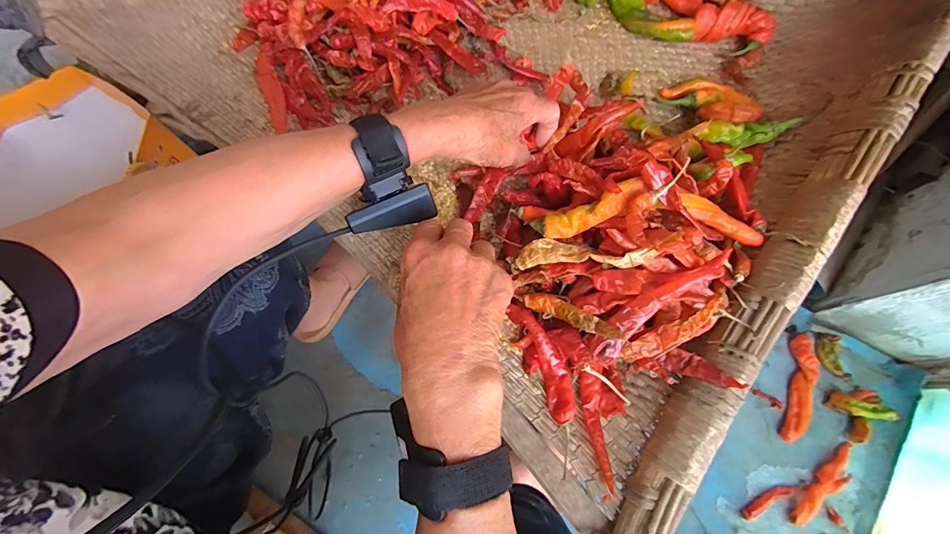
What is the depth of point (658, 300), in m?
0.29
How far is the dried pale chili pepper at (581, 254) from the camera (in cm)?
31.9
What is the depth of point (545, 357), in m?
0.32
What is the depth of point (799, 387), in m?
0.72
